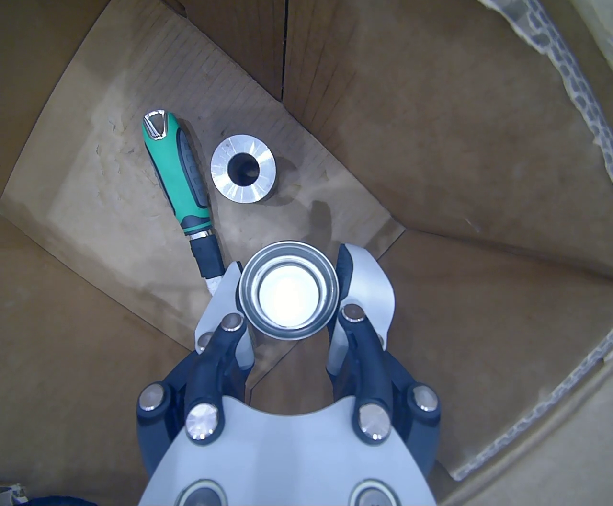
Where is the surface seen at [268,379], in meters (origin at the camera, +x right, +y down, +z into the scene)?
(-0.025, 0.120, 0.222)

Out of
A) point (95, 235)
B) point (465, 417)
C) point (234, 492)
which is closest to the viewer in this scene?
point (234, 492)

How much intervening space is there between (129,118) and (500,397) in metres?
0.268

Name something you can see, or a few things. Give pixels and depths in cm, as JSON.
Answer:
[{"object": "metal can", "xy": [286, 292], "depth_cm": 8.8}]

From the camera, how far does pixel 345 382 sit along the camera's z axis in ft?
0.246

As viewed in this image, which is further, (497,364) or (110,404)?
(110,404)

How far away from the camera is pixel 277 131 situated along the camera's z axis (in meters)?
0.180

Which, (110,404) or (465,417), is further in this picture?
(110,404)

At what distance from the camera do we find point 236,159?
0.450 ft

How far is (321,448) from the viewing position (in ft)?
0.177

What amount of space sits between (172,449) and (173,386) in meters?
0.023

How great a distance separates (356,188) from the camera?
193 millimetres

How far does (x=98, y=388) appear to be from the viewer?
0.150m

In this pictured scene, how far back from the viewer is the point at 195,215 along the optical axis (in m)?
0.170

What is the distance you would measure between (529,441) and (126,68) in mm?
293

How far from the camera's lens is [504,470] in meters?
0.062

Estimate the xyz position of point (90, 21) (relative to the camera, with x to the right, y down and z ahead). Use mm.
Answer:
(-147, -169, 146)

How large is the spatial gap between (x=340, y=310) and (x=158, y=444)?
6.5cm
